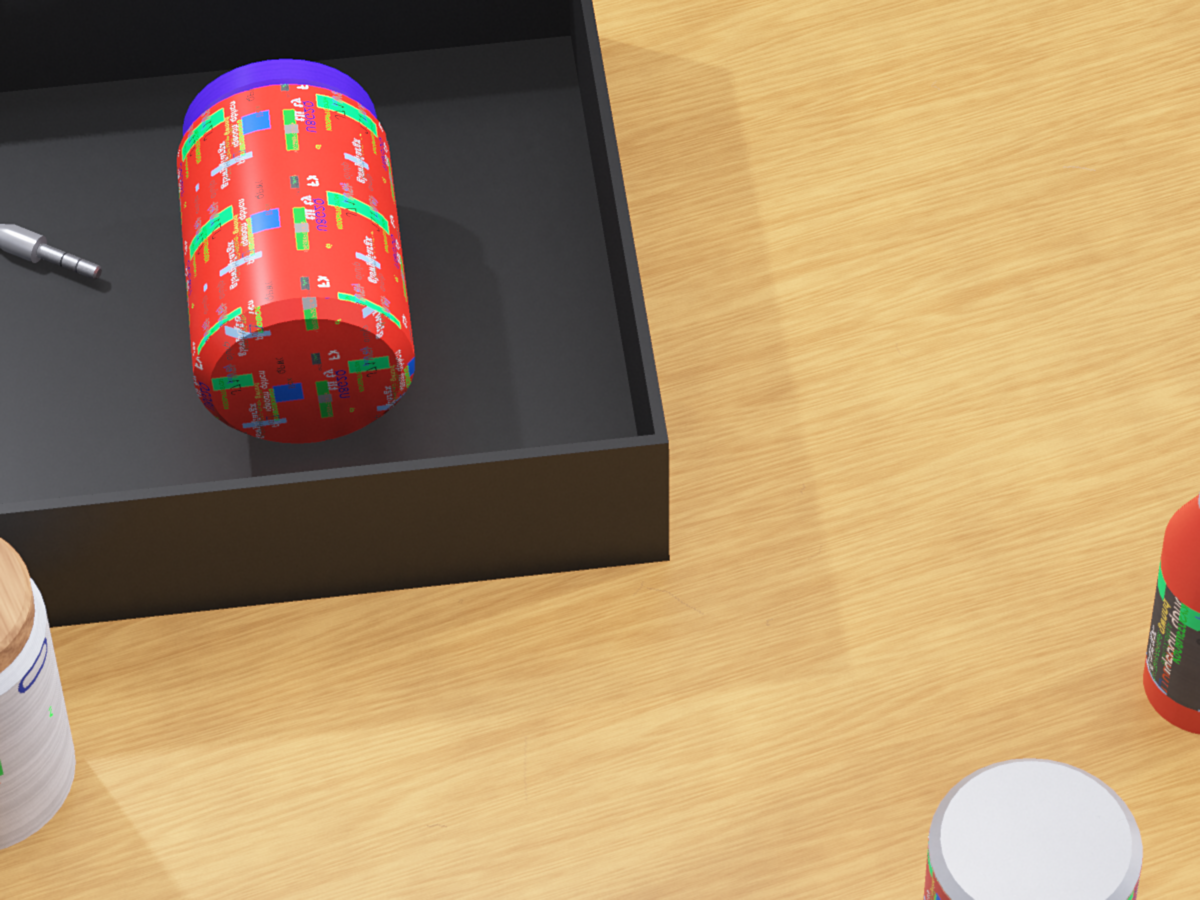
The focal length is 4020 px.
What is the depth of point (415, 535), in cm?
157.4
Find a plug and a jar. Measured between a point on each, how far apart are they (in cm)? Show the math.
Plug: at (39, 250), depth ≈ 170.2 cm
Jar: at (292, 254), depth ≈ 159.1 cm
Difference across the image ≈ 11.6 cm
Depth difference = 170.2 − 159.1 = 11.1 cm
Distance = √(difference across the image² + depth difference²) = √(11.6² + 11.1²) = 16.1 cm
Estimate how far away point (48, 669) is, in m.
1.480
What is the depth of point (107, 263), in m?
1.708
